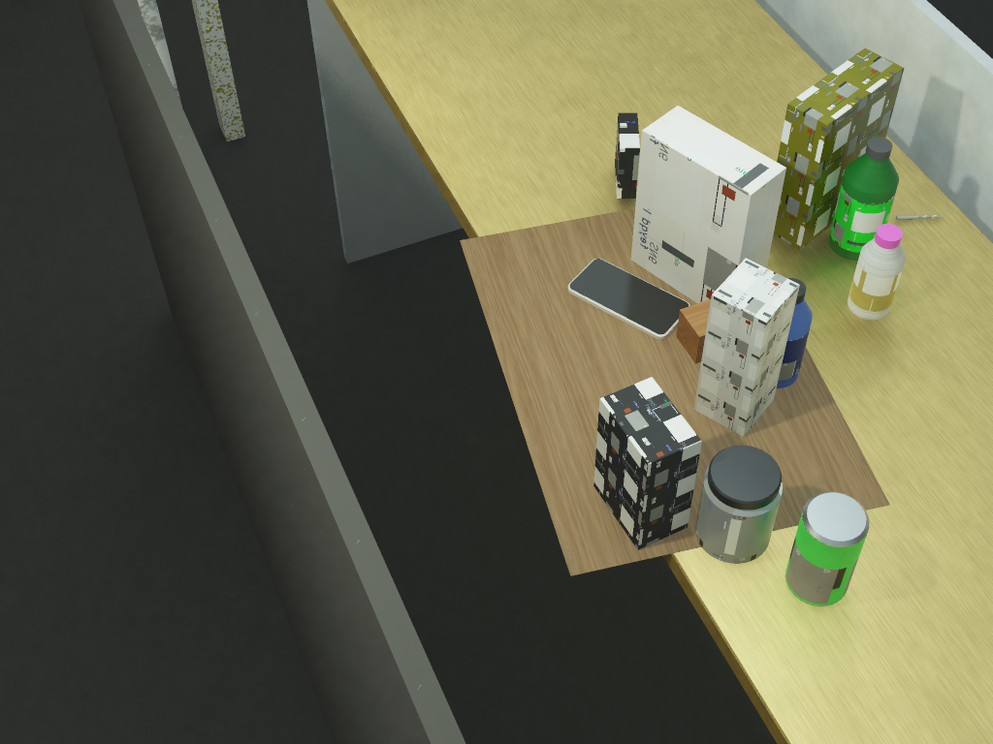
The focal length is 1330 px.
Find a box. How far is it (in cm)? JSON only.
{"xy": [701, 203], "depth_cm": 155.7}
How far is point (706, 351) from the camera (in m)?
1.479
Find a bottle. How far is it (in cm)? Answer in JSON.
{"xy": [864, 199], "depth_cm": 164.0}
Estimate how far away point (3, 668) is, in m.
2.116
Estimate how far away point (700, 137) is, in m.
1.551
